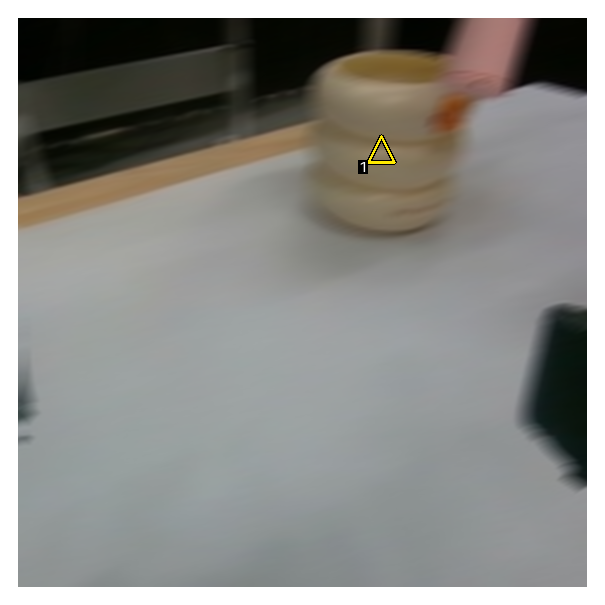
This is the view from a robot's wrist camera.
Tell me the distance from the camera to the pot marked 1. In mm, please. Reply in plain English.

The camera depth at the pot marked 1 is 318 millimetres.

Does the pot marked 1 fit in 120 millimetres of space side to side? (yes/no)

Yes.

